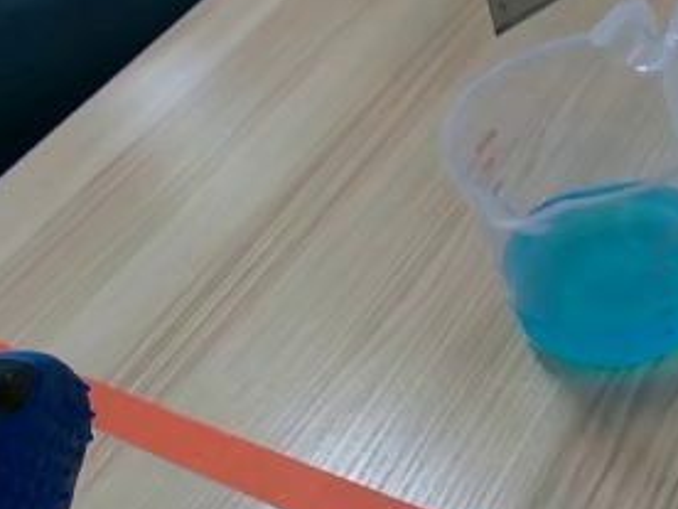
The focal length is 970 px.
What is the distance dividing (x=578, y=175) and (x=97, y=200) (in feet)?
0.904

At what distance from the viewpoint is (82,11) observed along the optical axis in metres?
0.696

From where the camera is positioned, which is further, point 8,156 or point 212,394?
point 8,156

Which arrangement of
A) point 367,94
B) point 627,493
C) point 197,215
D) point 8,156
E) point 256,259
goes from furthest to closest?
point 8,156
point 367,94
point 197,215
point 256,259
point 627,493

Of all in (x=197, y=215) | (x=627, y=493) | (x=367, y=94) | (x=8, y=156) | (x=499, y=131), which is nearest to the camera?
(x=627, y=493)

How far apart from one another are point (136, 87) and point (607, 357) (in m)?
0.393

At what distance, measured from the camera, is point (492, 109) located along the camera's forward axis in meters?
0.336

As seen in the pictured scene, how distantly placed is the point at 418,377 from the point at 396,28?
10.69 inches

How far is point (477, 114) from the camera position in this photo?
1.088 feet

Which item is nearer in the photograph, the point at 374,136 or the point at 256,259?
the point at 256,259

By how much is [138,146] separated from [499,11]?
337 millimetres

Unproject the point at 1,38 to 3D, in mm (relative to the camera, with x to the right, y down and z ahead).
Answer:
(-225, -143, 676)

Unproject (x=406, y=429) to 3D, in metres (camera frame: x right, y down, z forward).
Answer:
(0.024, 0.062, 0.341)

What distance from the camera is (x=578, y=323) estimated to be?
1.030 feet

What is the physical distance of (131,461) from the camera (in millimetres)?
375

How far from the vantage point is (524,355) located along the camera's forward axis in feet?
1.146

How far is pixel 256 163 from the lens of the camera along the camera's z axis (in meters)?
0.507

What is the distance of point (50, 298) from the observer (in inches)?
18.78

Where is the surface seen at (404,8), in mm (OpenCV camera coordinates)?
(39, -143, 581)

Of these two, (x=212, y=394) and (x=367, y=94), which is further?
(x=367, y=94)

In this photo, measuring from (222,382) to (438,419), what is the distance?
3.85 inches

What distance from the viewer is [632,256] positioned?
28.8cm

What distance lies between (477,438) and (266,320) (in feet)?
0.393
